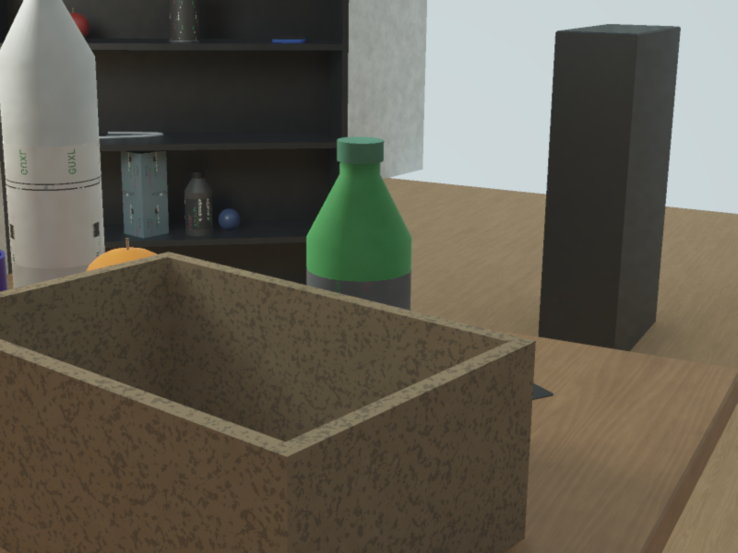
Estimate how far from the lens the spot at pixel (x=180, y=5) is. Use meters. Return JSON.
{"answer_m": 2.391}
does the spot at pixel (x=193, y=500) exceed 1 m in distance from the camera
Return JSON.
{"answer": false}
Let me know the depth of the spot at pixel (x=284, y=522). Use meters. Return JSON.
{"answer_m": 0.474}
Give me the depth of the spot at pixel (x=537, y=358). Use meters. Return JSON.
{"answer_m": 0.950}
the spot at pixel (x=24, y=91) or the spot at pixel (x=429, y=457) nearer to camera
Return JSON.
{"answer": "spot at pixel (x=429, y=457)"}
